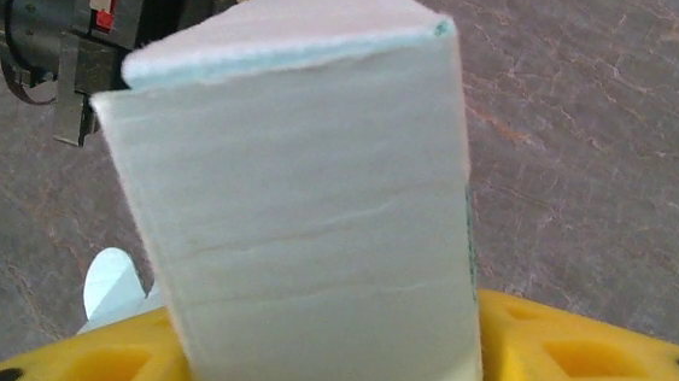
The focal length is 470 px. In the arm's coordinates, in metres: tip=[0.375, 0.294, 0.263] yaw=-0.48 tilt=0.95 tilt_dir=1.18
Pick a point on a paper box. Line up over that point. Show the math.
Paper box: pixel (315, 203)
Going straight down, the gripper lands at: (344, 314)
Offset right in the picture: about 0.002 m
Offset up in the picture: about 0.007 m
Picture right, in the arm's axes = (cos(yaw), sin(yaw)) = (cos(-0.48), sin(-0.48)) = (0.887, -0.462)
Picture up, in the arm's axes = (-sin(yaw), cos(yaw)) = (0.462, 0.887)
Move = offset right * picture right + offset up * picture up = 0.002 * (0.887, -0.462) + 0.007 * (0.462, 0.887) = (0.005, 0.005) m
Goal = tip + move = (0.375, 0.294) + (0.005, 0.005) = (0.380, 0.299) m
Distance to move = sqrt(0.005^2 + 0.005^2) = 0.007 m
Lined up to begin with (within 0.02 m)? 0.007 < 0.02, so yes
